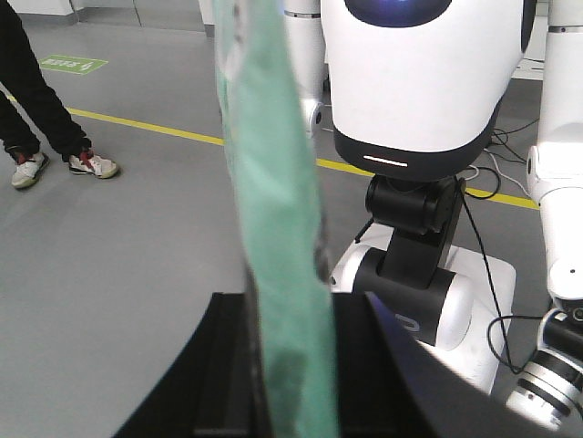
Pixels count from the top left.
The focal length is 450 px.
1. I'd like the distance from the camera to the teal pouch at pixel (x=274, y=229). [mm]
72 millimetres
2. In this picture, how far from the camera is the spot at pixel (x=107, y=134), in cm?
274.5 centimetres
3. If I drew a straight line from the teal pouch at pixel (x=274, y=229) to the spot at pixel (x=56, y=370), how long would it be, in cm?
165.6 centimetres
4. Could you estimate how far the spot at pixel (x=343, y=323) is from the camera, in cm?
10.0 centimetres
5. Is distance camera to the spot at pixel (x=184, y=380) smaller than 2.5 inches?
no
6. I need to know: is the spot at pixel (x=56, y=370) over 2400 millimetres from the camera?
no
